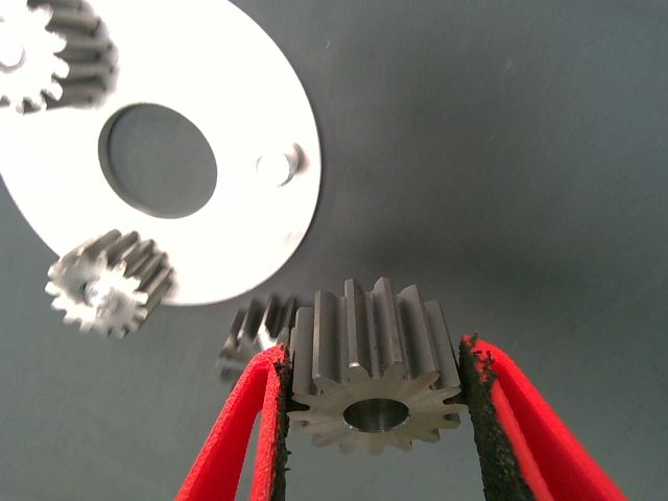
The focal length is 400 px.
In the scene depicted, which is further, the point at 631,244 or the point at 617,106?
the point at 631,244

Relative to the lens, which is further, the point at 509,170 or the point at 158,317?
the point at 158,317

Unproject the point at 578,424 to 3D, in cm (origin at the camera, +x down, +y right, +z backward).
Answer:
(10.9, 14.5, -24.1)

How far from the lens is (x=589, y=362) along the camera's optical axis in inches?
8.70

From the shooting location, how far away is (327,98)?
16.3 cm

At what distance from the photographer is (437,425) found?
0.095 m

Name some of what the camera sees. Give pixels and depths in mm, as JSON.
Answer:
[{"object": "plate", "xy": [251, 240], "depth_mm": 183}]

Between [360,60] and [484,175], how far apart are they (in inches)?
2.87

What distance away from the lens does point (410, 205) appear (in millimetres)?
183

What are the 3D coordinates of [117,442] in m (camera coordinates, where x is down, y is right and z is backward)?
(0.123, -0.139, -0.248)

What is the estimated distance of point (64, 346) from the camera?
0.713 ft

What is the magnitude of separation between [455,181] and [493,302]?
2.72 inches

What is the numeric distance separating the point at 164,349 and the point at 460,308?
16.0 centimetres

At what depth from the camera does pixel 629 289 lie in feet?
0.661

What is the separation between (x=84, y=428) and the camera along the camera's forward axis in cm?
24.3

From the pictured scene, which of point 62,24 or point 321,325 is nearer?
point 321,325

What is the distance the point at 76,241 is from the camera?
0.183 metres
